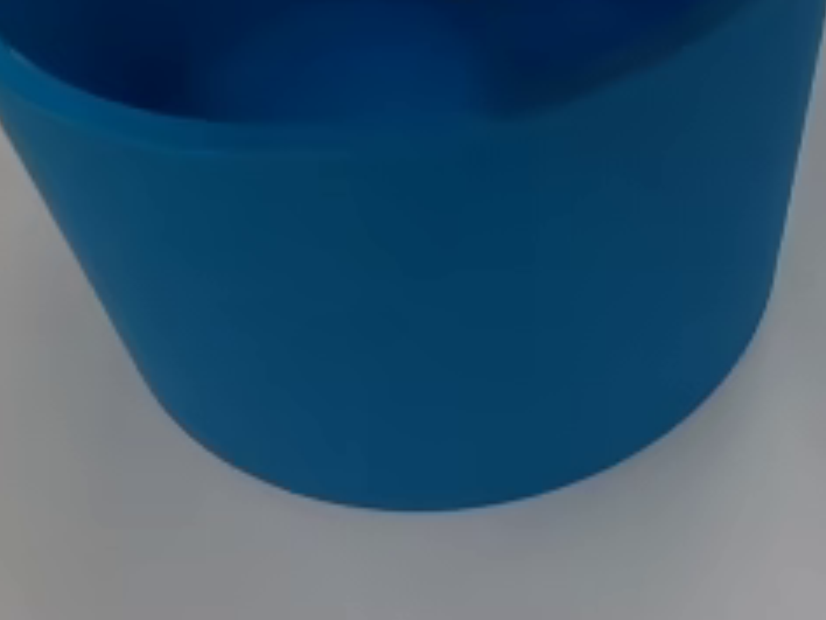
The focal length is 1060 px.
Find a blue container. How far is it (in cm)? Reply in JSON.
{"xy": [435, 295], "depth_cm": 17.1}
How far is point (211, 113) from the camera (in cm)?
28.6
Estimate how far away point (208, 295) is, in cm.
18.2
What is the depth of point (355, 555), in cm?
21.9
